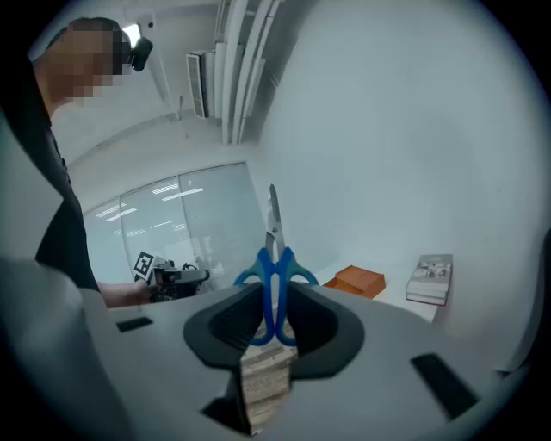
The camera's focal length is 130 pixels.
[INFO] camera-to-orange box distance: 547 mm
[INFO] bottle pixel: can't see any bottle
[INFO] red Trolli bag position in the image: no red Trolli bag in this image
